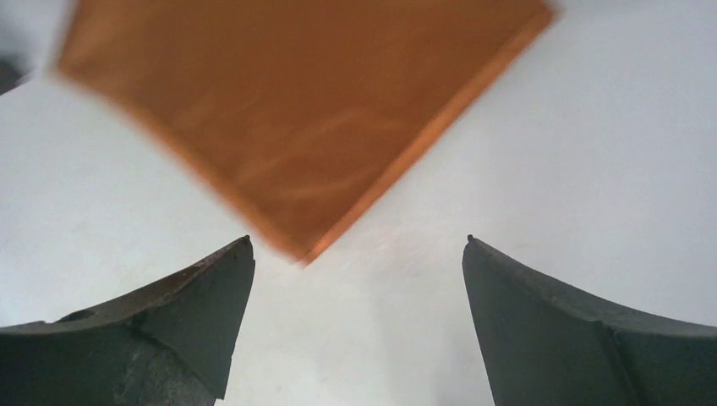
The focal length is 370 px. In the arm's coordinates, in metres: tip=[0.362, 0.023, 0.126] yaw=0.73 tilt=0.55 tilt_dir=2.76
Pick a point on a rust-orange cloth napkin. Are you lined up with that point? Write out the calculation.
Rust-orange cloth napkin: pixel (299, 93)
Spot straight below the gripper: (401, 165)
Gap right in the image ≈ -0.071 m
Gap up in the image ≈ 0.046 m
Image right, in the arm's axes = (cos(yaw), sin(yaw)) = (cos(0.73), sin(0.73)) = (0.745, 0.667)
Image up, in the arm's axes = (-sin(yaw), cos(yaw)) = (-0.667, 0.745)
Move = gap right · image right + gap up · image up = -0.071 · (0.745, 0.667) + 0.046 · (-0.667, 0.745) = (-0.084, -0.013) m
Target = tip + move = (0.362, 0.023) + (-0.084, -0.013) = (0.278, 0.010) m
Length of the move = √((-0.084)² + (-0.013)²) = 0.085 m
Lined up (within 0.02 m)? 0.085 ≥ 0.02, so no
